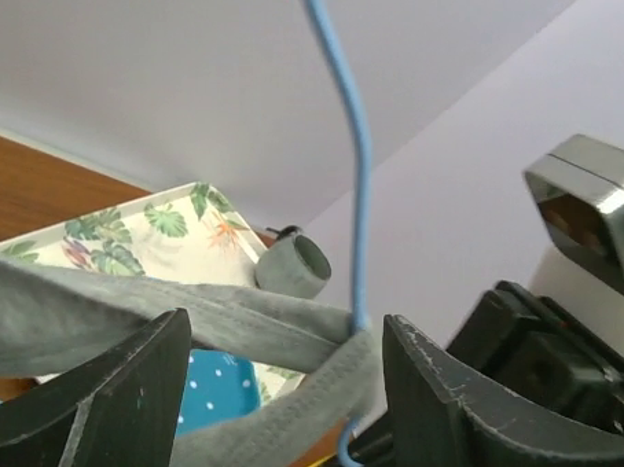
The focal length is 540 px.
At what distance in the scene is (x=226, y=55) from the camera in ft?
2.16

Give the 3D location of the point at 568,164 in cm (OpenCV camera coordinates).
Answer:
(8.0, -2.2, 16.8)

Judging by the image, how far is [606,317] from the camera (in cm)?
17.0

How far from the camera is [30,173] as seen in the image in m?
0.58

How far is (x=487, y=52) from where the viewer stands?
79.7cm

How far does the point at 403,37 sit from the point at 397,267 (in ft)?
1.12

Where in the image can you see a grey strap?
(17, 311)

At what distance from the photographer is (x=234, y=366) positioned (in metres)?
0.60

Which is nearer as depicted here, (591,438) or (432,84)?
(591,438)

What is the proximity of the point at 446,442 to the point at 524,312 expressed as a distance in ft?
0.36

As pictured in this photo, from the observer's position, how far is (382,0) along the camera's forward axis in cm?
66.9

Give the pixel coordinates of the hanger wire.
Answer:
(362,149)

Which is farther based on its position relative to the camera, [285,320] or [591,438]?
[285,320]

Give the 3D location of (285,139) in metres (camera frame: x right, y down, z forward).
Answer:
(-0.040, -0.140, 0.806)

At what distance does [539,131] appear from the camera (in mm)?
760

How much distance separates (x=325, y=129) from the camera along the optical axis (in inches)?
32.13

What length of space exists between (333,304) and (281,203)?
19.3 centimetres

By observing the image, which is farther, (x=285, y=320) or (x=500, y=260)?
(x=500, y=260)

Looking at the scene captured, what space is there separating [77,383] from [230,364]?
1.716 feet
